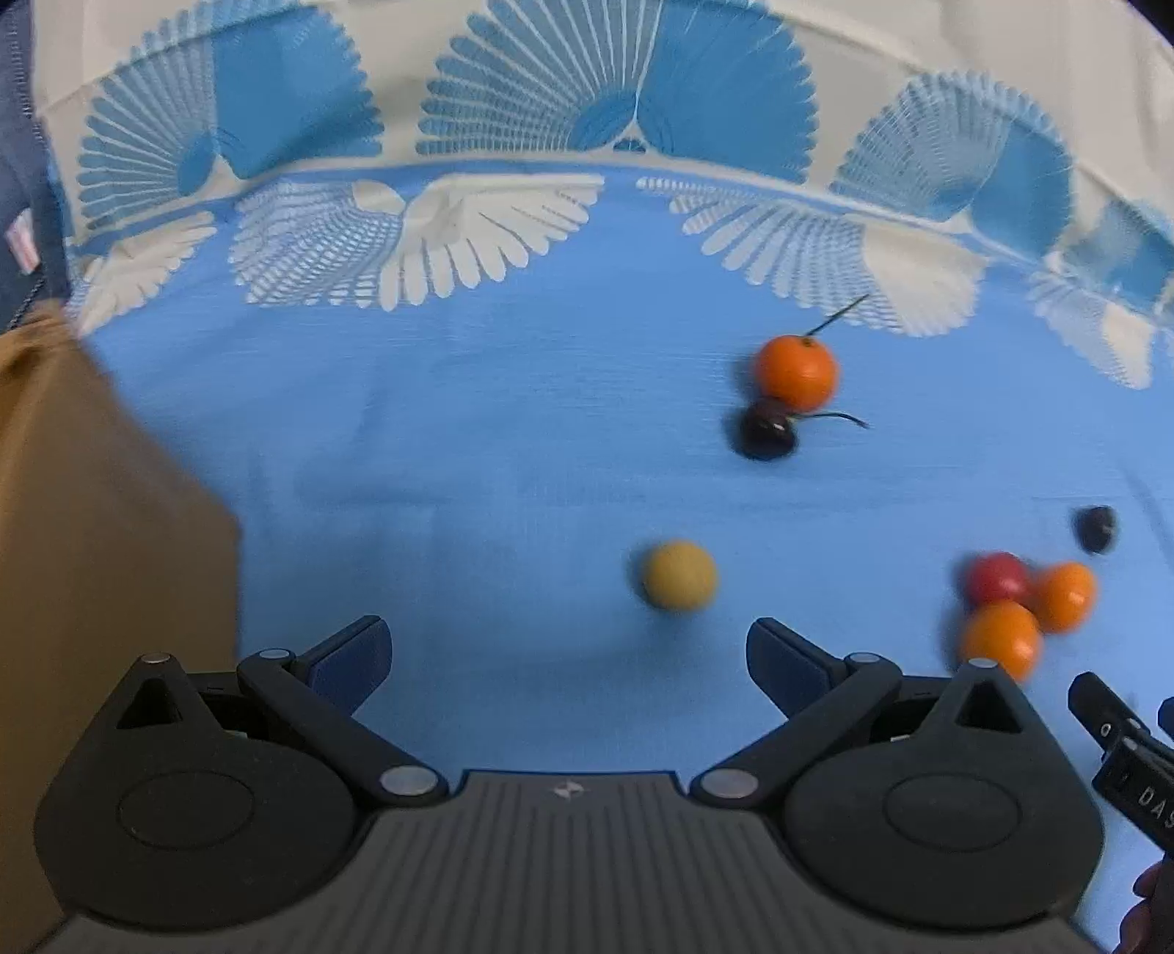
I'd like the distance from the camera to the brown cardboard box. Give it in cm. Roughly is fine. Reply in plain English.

13cm, roughly.

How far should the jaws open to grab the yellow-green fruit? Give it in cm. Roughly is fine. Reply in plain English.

Somewhere near 3cm.

